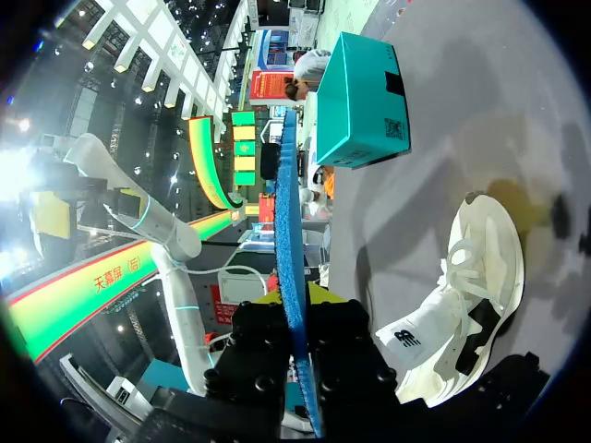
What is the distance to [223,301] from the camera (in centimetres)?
489.9

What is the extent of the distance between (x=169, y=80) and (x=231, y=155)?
13.906ft

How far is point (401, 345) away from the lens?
11.6cm

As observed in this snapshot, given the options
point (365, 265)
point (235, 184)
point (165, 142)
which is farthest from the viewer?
point (235, 184)

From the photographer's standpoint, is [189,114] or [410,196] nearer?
[410,196]

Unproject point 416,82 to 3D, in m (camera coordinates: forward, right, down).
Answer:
(0.279, 0.243, -0.268)

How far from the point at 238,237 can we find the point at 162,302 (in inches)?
164.04

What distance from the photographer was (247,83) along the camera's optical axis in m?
7.23

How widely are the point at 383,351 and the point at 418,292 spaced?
21.7 cm

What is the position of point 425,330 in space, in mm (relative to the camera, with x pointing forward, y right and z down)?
(118, 109, 101)

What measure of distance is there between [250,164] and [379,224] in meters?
7.94

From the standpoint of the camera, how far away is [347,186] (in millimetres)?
764

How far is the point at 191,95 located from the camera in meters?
5.86

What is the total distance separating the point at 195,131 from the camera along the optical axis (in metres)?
6.65

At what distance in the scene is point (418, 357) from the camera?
0.10 meters

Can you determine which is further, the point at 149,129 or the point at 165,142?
the point at 165,142

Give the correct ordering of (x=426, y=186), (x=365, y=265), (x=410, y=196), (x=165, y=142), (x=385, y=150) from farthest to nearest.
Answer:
(x=165, y=142)
(x=365, y=265)
(x=385, y=150)
(x=410, y=196)
(x=426, y=186)

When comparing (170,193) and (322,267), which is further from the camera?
(170,193)

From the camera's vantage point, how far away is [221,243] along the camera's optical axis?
23.864 feet

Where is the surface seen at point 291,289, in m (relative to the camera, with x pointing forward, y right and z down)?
(0.071, -0.002, 0.029)

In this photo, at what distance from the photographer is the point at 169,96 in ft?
16.24

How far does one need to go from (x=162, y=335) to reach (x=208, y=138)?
7646 millimetres

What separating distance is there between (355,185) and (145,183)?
262.75 inches
